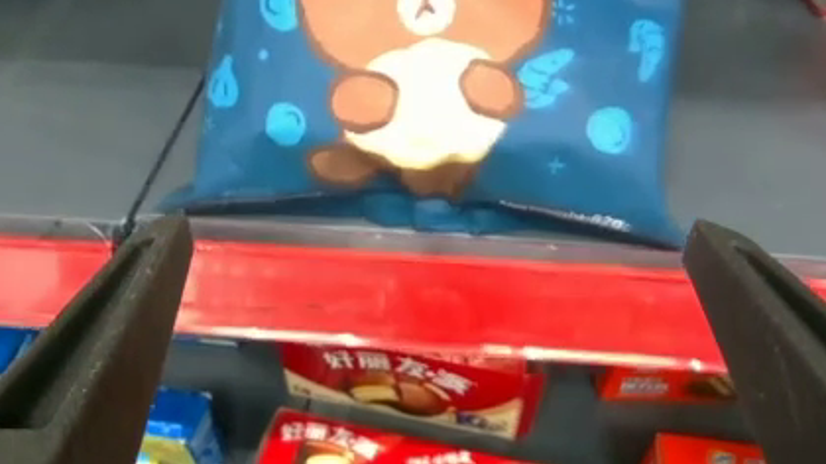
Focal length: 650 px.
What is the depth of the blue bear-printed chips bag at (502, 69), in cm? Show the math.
Real span: about 16.8 cm
Endpoints: (211, 65), (669, 72)
Apparent span = sqrt((669 - 211)^2 + (72 - 65)^2) = 458 px
Distance from the camera = focal length * real span / apparent span = 650 * 16.8 / 458 = 23.8 cm
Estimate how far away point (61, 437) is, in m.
0.072
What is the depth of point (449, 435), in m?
0.649
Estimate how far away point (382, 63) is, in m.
0.219
